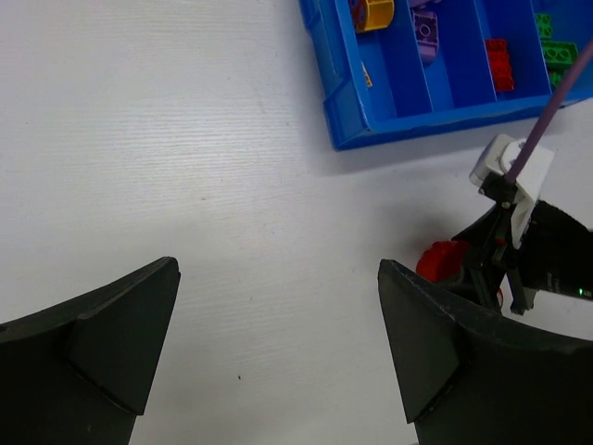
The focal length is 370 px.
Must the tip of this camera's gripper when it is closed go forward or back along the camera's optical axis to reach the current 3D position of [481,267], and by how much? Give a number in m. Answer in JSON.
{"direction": "forward", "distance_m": 0.139}

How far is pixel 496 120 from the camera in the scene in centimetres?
44.0

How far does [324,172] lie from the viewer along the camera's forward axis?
38.8 cm

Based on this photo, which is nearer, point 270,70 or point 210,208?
point 210,208

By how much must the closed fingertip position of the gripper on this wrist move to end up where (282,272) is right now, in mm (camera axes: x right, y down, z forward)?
(-2, 30, 220)

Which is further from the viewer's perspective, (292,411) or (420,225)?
(420,225)

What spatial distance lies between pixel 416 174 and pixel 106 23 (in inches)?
13.91

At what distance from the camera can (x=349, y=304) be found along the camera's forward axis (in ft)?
1.273

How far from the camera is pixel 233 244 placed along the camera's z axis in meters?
0.357

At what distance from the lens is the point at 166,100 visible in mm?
346

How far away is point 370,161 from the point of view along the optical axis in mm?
404

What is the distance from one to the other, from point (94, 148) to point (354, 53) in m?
0.246

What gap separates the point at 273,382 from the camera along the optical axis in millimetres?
361

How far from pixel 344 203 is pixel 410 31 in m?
0.185

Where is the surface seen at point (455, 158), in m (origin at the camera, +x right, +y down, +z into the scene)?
(0.200, -0.081, 0.437)

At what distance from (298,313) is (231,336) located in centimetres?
7.1

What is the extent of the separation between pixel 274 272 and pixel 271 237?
3.5cm

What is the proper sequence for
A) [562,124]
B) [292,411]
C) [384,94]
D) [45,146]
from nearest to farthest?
[45,146]
[292,411]
[384,94]
[562,124]

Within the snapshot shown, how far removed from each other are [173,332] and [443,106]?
0.389 meters

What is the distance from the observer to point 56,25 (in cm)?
32.3

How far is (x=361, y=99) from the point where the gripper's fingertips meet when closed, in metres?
0.215

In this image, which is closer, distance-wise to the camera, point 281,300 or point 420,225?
point 281,300

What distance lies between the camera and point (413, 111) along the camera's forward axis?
38.2 centimetres

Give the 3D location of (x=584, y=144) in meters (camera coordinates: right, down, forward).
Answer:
(0.411, -0.114, 0.501)

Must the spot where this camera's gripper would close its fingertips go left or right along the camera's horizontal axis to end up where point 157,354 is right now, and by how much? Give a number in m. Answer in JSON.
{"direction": "left", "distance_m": 0.042}

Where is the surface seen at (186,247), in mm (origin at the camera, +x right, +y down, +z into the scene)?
(-97, 21, 344)

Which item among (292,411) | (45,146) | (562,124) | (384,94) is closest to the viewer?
(45,146)
